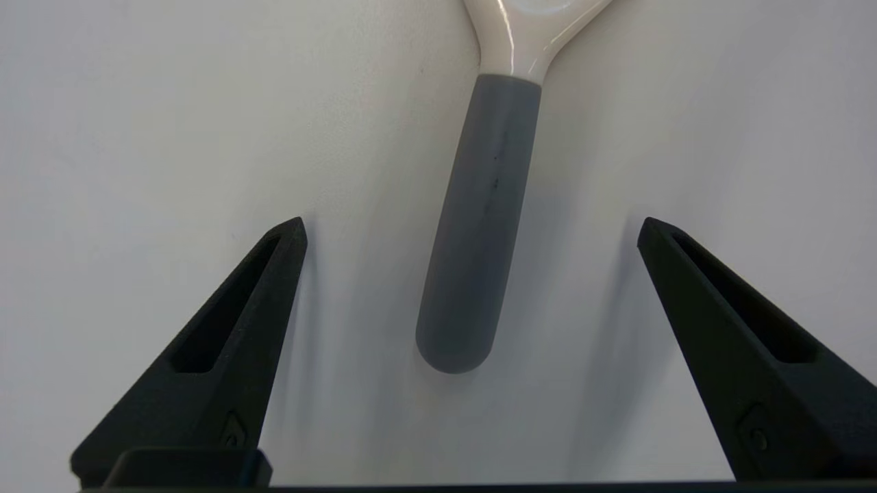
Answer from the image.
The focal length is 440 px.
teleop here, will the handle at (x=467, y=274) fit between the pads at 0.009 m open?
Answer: no
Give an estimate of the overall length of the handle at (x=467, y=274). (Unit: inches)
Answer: 3.2 in
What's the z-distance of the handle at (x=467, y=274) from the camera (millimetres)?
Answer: 119 mm
